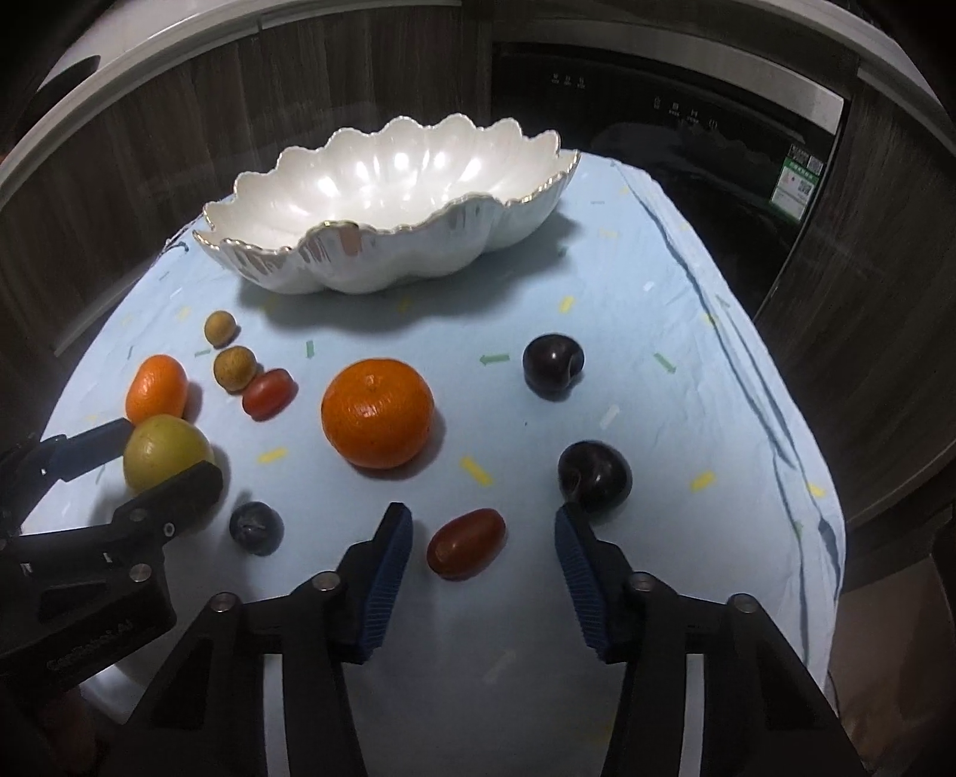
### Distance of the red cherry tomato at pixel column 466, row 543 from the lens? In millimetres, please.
116 millimetres

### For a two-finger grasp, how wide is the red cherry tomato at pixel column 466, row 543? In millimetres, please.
20 millimetres

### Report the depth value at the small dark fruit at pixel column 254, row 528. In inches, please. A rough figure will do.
5 inches

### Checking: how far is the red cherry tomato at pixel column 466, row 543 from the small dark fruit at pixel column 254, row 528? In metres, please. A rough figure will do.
0.08 metres

